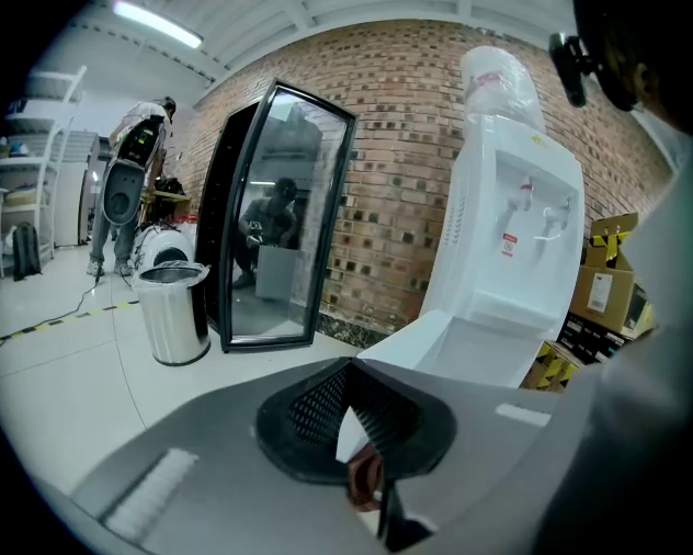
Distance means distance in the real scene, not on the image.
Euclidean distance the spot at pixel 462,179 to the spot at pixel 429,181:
308mm
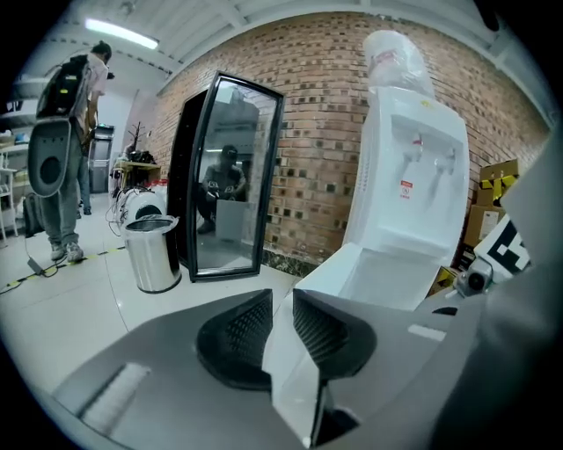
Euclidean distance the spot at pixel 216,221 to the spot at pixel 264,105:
640mm
